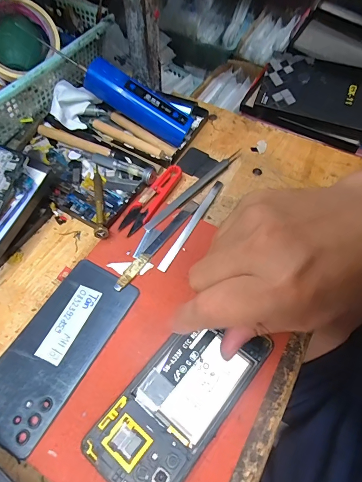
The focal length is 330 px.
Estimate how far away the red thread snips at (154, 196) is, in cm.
36.5
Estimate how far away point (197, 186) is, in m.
0.374
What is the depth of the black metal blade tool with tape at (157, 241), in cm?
33.9
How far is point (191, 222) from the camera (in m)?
0.351
